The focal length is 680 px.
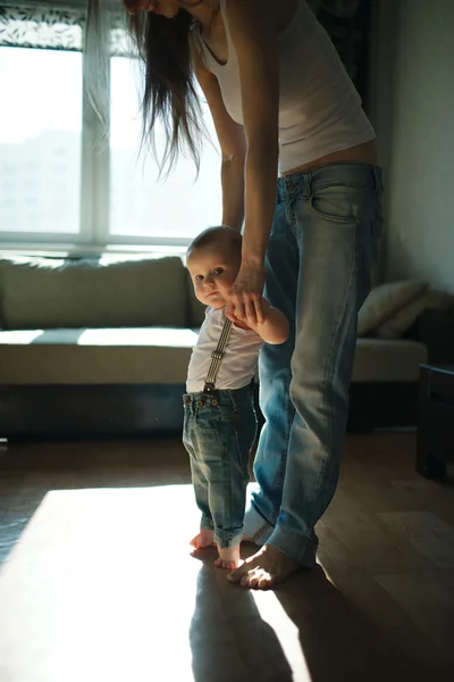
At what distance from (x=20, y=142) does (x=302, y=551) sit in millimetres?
3030

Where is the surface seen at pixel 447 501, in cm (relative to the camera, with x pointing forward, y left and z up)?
(199, -65, -47)

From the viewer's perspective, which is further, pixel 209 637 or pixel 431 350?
pixel 431 350

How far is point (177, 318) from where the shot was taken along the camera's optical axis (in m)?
3.33

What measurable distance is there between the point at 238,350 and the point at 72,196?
2683 millimetres

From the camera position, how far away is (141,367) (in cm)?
259

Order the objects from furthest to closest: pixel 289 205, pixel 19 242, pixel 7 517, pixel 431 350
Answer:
pixel 19 242 > pixel 431 350 > pixel 7 517 > pixel 289 205

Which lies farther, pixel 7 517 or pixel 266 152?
pixel 7 517

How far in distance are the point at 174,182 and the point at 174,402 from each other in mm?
1701

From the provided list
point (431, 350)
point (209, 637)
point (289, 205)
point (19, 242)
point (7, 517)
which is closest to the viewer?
point (209, 637)

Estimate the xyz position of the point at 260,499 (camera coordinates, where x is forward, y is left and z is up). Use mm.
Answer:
(1609, -79, -375)

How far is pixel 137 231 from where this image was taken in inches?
152

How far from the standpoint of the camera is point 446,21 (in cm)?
322

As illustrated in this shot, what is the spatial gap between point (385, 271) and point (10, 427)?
237cm

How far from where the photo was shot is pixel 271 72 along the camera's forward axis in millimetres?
1175

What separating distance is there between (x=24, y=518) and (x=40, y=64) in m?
2.81

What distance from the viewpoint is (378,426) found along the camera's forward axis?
284 centimetres

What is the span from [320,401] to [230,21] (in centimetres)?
72

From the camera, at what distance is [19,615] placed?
124 centimetres

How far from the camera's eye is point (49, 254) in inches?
141

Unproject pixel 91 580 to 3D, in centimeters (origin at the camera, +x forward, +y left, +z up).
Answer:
(140, 28, -49)

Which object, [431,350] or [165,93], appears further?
[431,350]

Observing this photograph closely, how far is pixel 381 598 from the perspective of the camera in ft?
4.40
